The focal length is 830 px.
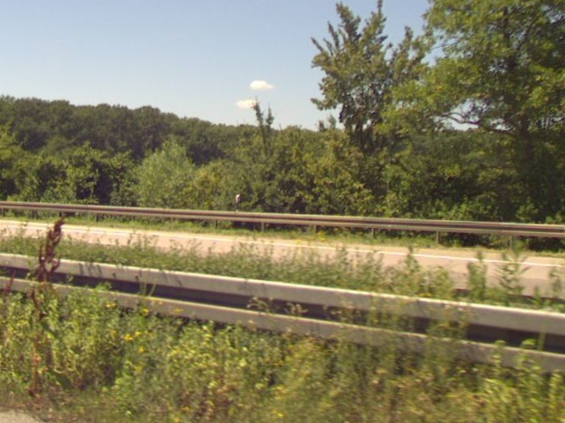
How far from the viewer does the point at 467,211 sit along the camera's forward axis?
84.8ft

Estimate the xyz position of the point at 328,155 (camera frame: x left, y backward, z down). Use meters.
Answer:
(-1.52, -29.70, -1.92)

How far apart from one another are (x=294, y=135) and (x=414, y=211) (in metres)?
5.36

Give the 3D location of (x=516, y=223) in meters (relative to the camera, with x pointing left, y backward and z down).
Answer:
(-5.88, -23.20, 0.25)

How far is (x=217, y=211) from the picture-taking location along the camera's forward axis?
2867cm

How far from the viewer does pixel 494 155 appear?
3203cm

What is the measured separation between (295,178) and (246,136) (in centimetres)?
323

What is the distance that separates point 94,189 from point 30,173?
12.6 ft

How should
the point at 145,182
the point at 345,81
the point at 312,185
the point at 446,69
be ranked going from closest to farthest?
the point at 446,69 → the point at 312,185 → the point at 345,81 → the point at 145,182

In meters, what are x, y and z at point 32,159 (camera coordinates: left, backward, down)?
(12.56, -40.30, -2.55)

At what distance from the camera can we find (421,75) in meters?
31.9

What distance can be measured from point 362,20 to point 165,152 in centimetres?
992

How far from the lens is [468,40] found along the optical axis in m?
24.9

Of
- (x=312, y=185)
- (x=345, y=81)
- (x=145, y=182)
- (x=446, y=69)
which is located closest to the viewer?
(x=446, y=69)

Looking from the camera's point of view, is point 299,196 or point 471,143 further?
point 299,196

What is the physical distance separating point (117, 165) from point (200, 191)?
653 centimetres

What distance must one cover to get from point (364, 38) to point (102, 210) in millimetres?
11926

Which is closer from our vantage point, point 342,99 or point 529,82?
point 529,82

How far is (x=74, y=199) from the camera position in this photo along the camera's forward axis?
36.4 metres

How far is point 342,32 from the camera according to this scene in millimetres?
33987

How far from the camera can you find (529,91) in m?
25.1

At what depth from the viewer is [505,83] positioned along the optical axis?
972 inches

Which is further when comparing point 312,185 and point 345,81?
point 345,81
